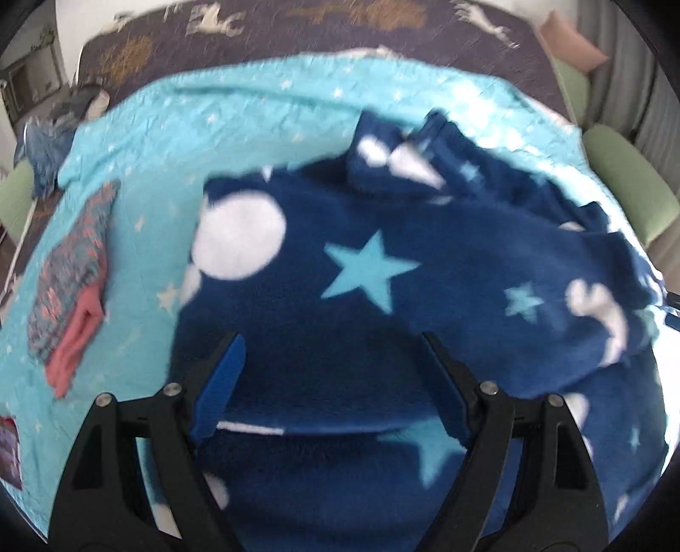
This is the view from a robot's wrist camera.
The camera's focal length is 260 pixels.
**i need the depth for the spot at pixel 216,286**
Depth: 12.7 cm.

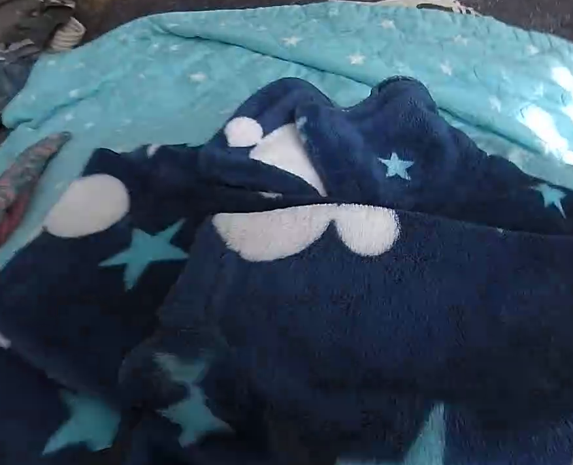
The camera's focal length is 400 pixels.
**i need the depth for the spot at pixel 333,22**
Depth: 57.0 cm.

